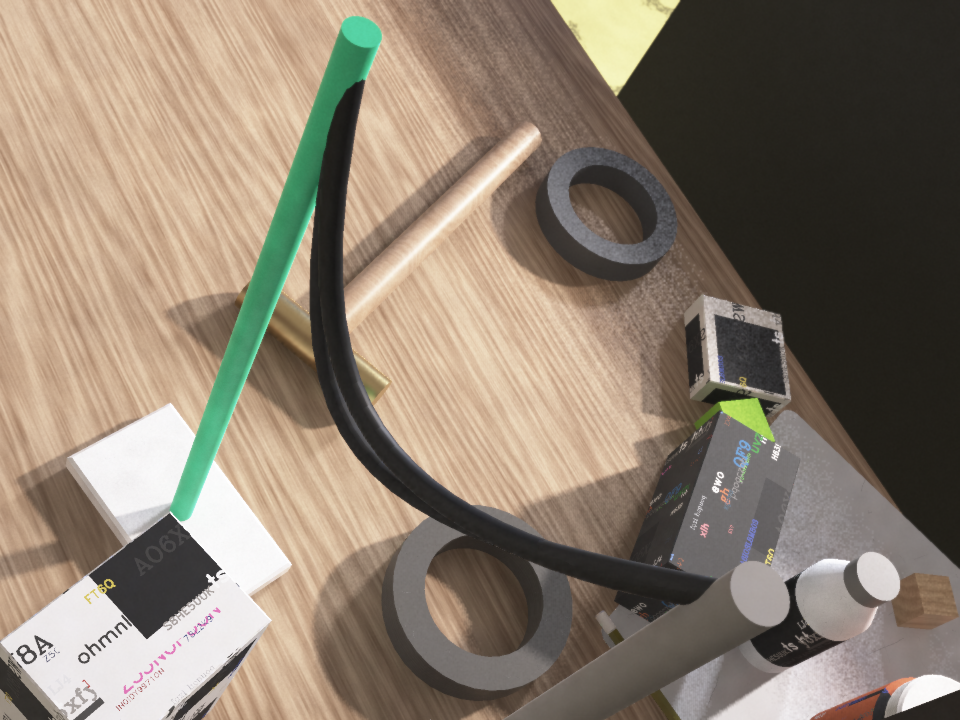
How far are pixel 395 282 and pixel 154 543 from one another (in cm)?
33.0

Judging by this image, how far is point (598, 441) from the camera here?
2.655 ft

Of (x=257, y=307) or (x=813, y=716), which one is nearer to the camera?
(x=257, y=307)

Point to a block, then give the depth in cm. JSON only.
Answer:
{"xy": [924, 602], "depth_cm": 80.3}

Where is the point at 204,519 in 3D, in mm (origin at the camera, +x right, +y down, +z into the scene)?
(-158, 91, 664)

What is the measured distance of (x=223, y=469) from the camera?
0.699 meters

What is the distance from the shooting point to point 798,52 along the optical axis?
127.1 cm

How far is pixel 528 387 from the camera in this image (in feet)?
2.660

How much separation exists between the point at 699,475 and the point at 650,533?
55 millimetres

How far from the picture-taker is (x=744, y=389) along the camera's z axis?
843mm

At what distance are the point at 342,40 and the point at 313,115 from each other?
36mm

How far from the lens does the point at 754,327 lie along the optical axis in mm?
878

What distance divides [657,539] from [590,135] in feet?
1.236

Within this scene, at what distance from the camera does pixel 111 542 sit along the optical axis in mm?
653

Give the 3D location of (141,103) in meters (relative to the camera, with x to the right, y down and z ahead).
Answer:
(-0.238, -0.180, 0.813)

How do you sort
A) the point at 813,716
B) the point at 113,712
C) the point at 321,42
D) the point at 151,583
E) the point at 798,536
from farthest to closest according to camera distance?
the point at 321,42 → the point at 798,536 → the point at 813,716 → the point at 151,583 → the point at 113,712

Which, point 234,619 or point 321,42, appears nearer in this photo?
point 234,619

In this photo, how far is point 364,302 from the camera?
2.518ft
